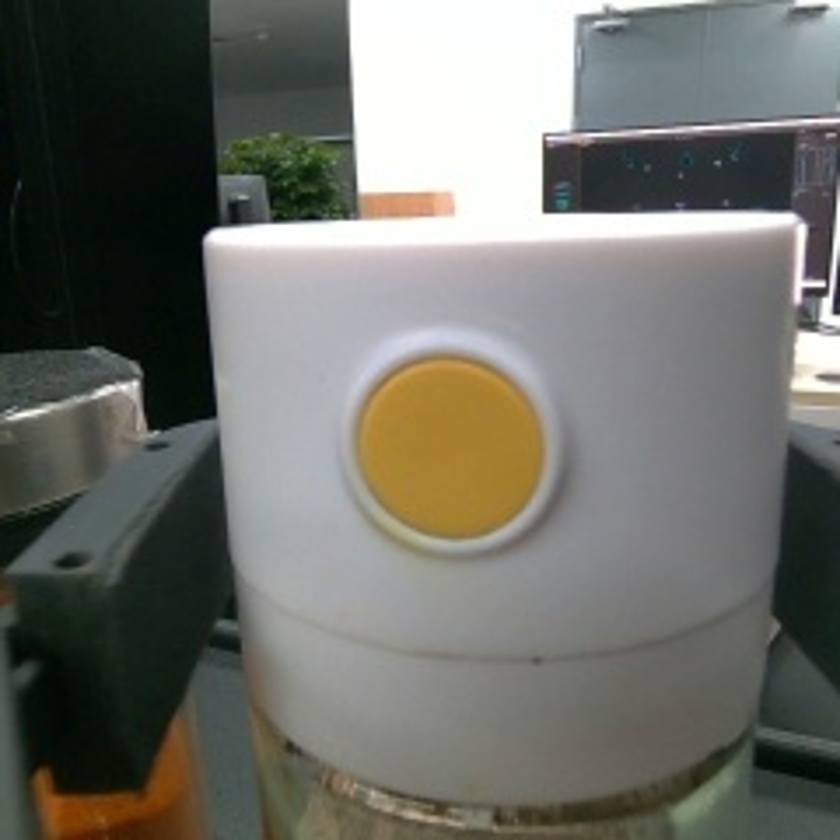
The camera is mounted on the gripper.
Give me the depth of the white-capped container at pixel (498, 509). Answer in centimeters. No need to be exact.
about 6 centimeters
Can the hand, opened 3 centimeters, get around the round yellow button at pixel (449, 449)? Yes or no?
yes
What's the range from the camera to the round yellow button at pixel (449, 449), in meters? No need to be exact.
about 0.06 meters
